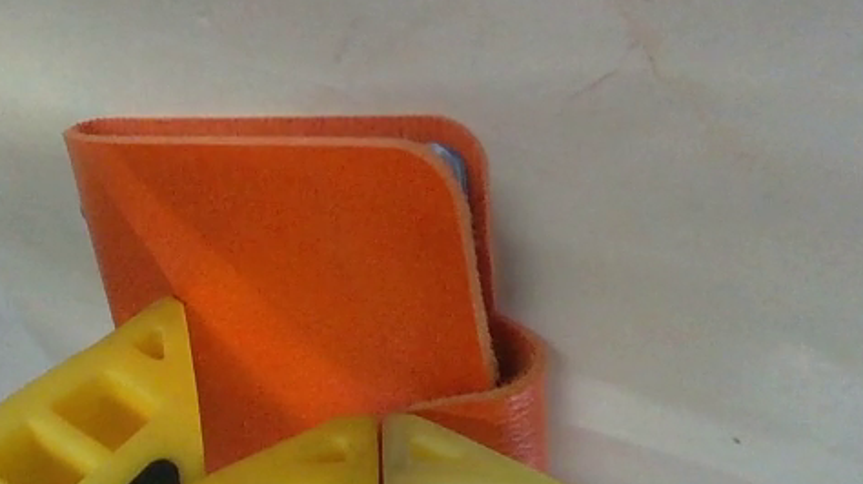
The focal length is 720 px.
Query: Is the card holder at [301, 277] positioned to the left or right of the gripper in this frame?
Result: Left for the card holder at [301, 277].
